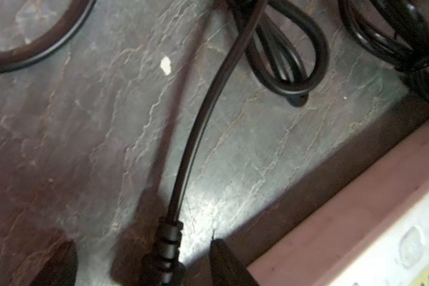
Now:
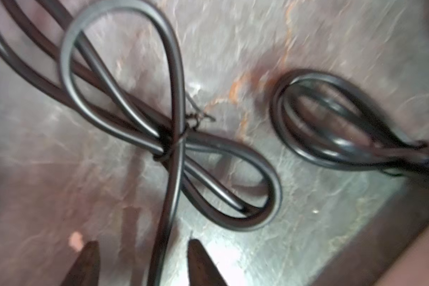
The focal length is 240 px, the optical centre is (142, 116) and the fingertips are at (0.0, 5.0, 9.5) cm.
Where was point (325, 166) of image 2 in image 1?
[370, 50]
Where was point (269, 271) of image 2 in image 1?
[307, 135]
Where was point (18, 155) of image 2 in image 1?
out of view
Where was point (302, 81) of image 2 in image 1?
out of view
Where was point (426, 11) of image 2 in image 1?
out of view
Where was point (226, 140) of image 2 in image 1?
[299, 11]
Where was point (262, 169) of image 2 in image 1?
[323, 43]
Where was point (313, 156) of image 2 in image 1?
[368, 41]
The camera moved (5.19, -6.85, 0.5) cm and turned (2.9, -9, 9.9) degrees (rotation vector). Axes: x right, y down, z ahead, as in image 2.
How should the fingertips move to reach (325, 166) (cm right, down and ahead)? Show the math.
Match in image 1: (370, 50)
Lens distortion: small
With the camera's turn undone = (370, 50) rotated by (-2.9, 9, -9.9) degrees = (432, 4)
Parallax in y = 4 − 166 = -162 px
Pixels from centre = 4 − 116 = -112 px
Depth = (focal length × move down − pixels from centre × move ahead) / parallax = (240 × (-6.85) − (-112) × 0.5) / (-162) = (-1644 − (-56)) / (-162) = -1588 / (-162) = 9.8 cm
Right of the camera = (x − centre x) × depth / focal length = (325 − 142) × 9.8 / 240 = 7.5 cm
Down from the camera = (y − centre y) × depth / focal length = (166 − 116) × 9.8 / 240 = 2.0 cm
Offset = (right, down, depth) − fingertips = (7.5, 2.0, 9.8) − (0.0, 5.0, 9.5) = (7.5, -3.0, 0.3) cm
Between the fingers? no
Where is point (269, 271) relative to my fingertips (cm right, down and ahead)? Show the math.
Match in image 1: (307, 135)
Lens distortion: small
With the camera's turn undone = (307, 135) rotated by (-2.9, 9, -9.9) degrees = (372, 114)
Parallax in y = 114 − 271 = -157 px
Pixels from centre = 114 − 116 = -2 px
Depth = (focal length × move down − pixels from centre × move ahead) / parallax = (240 × (-6.85) − (-2) × 0.5) / (-157) = (-1644 − (-1)) / (-157) = -1643 / (-157) = 10.5 cm
Right of the camera ≈ 5.6 cm
Down from the camera ≈ 6.4 cm
Offset = (right, down, depth) − fingertips = (5.6, 6.4, 10.5) − (0.0, 5.0, 9.5) = (5.6, 1.4, 1.0) cm
Between the fingers? no
